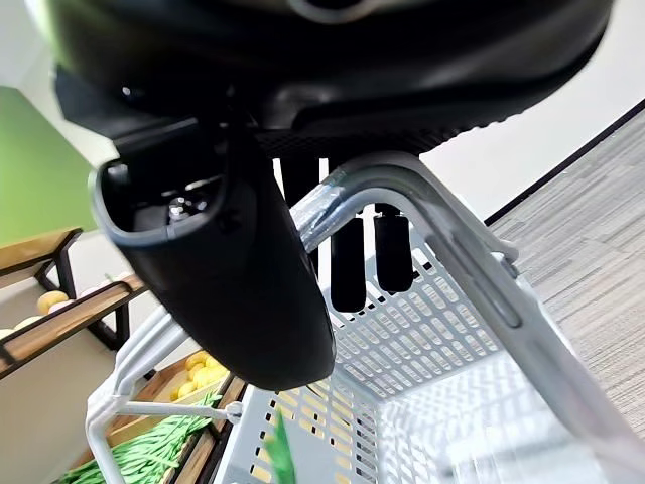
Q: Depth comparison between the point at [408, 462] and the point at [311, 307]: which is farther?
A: The point at [408, 462].
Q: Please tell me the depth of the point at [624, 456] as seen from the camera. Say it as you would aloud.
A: Seven centimetres.
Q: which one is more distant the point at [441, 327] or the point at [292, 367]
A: The point at [441, 327].
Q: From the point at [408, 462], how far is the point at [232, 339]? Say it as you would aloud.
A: Thirty-five centimetres.
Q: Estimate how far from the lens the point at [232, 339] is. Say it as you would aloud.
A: Six centimetres.
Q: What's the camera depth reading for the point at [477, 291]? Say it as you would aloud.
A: Seven centimetres.
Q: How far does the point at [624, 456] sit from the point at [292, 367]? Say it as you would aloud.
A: Eight centimetres.
